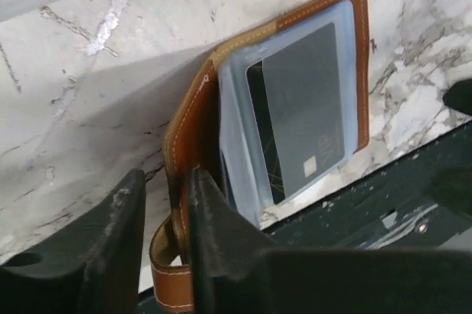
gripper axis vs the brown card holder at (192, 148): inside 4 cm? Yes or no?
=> yes
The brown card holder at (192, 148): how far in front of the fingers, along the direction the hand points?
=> 0.9 in
